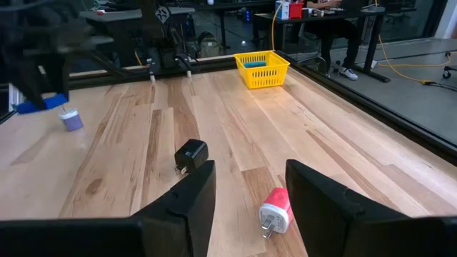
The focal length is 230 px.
Which direction should a lid resting on the black adapter be shifted in the image to cover the red-and-white plug instead, right or left?
right
If the arm jogs its gripper a bit to the right in the camera image, does that move it toward or away from the black adapter?
away from
